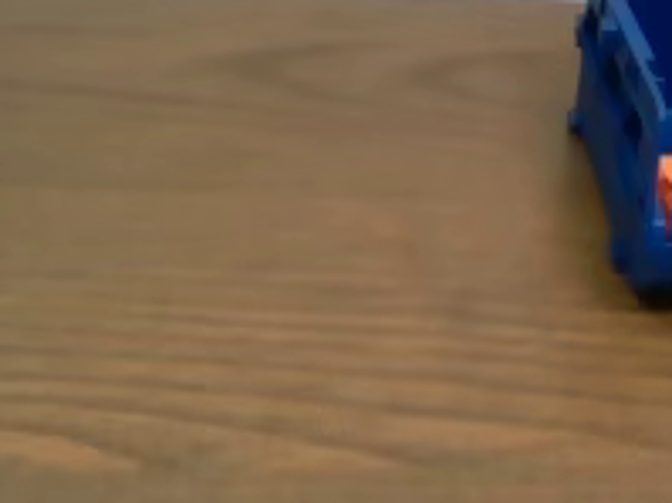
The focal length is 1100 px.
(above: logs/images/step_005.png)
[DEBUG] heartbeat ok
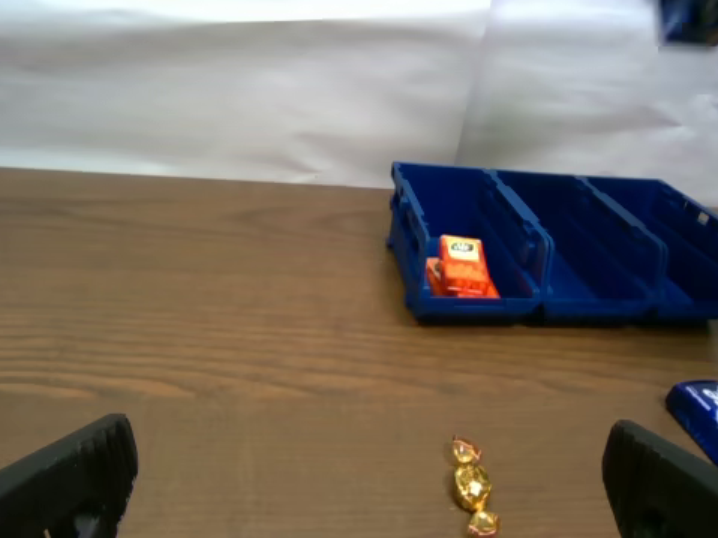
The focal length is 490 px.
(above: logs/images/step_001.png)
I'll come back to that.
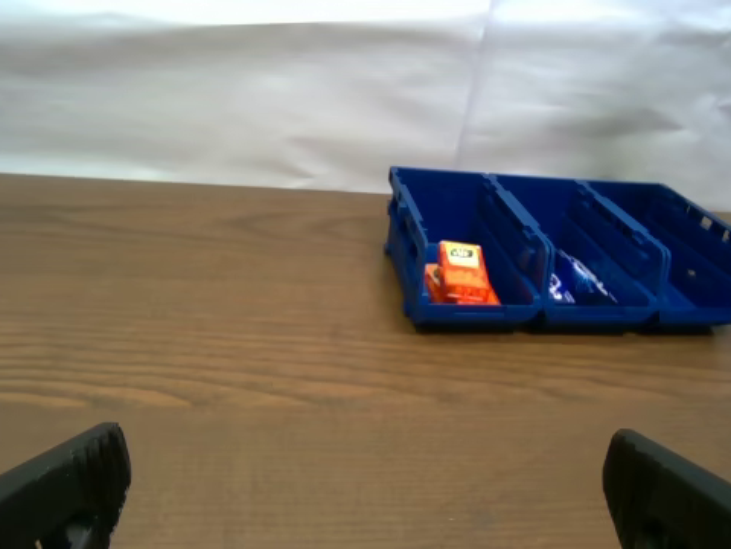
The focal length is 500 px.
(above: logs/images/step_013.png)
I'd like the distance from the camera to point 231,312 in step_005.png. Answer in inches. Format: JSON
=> {"result_in": 15.2}
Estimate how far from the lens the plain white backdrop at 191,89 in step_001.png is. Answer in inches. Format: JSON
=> {"result_in": 21.4}
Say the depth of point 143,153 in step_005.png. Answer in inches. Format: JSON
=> {"result_in": 18.5}
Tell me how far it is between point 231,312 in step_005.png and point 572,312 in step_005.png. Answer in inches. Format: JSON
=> {"result_in": 4.7}
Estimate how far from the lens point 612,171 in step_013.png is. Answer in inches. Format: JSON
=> {"result_in": 25.4}
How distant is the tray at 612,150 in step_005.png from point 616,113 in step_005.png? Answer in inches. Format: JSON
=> {"result_in": 0.6}
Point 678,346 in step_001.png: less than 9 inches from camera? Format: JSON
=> {"result": false}
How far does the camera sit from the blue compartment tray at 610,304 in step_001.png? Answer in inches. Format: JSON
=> {"result_in": 15.4}
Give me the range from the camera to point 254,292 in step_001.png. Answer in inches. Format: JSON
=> {"result_in": 16.2}
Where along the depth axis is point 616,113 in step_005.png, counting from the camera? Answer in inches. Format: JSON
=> {"result_in": 15.9}
